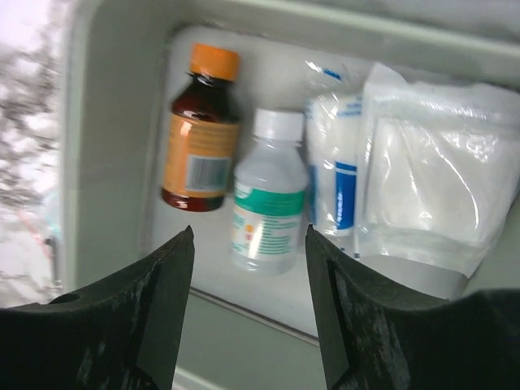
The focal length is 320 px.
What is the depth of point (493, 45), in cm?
11.4
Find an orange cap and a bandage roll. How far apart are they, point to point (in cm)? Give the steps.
Orange cap: pixel (214, 62), depth ≈ 18.1 cm
Bandage roll: pixel (333, 175), depth ≈ 18.9 cm
Gap in the image plane ≈ 9.4 cm
Depth gap = 18.9 − 18.1 = 0.8 cm
Distance = √(gap in the image plane² + depth gap²) = √(9.4² + 0.8²) = 9.4 cm
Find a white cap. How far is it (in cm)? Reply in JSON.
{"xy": [279, 125], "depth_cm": 18.3}
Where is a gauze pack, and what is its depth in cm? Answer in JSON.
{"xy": [431, 187], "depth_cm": 18.1}
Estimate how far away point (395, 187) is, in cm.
19.0
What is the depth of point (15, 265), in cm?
34.9
